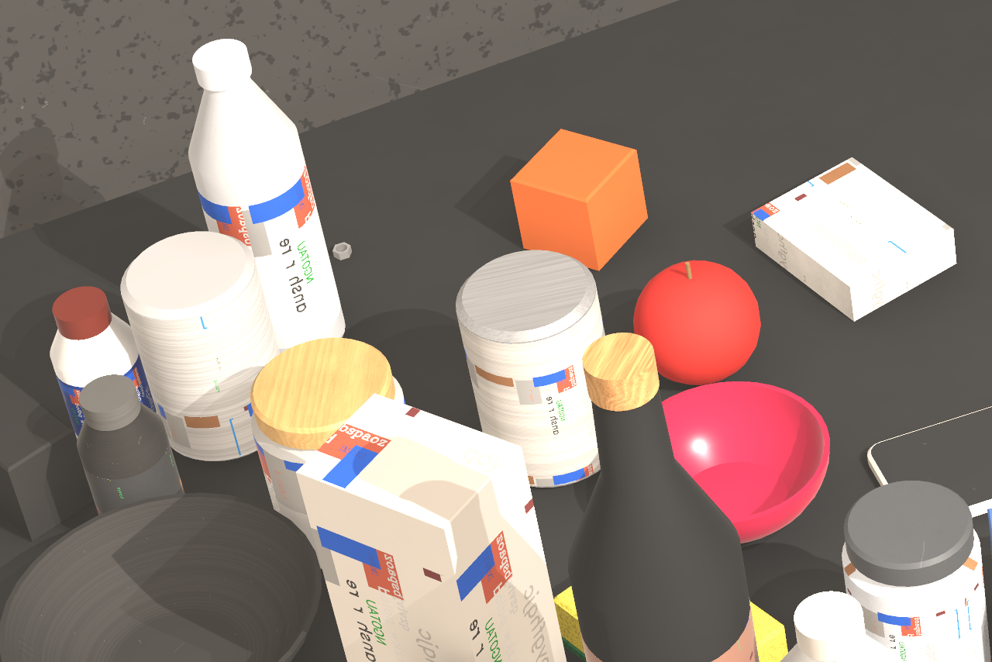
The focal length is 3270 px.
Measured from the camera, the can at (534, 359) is 1.68 m away.
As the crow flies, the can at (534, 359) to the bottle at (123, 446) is 0.22 m.
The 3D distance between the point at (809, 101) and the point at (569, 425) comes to 0.35 m.
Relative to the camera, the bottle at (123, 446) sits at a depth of 1.71 m.
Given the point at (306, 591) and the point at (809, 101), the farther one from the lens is the point at (809, 101).
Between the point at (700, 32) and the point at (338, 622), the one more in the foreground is the point at (338, 622).
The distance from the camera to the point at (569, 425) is 1.71 m.
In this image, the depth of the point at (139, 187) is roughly 2.06 m.
